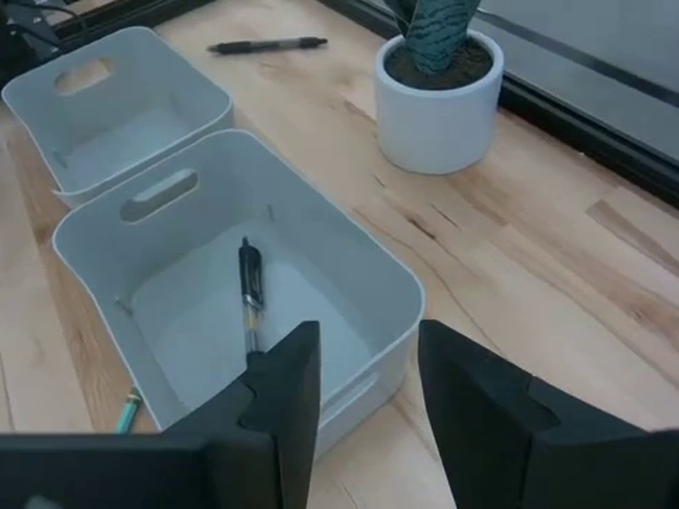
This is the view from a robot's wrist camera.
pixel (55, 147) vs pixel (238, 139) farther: pixel (55, 147)
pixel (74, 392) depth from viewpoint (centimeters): 29
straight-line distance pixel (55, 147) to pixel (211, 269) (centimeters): 22
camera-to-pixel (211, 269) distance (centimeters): 33
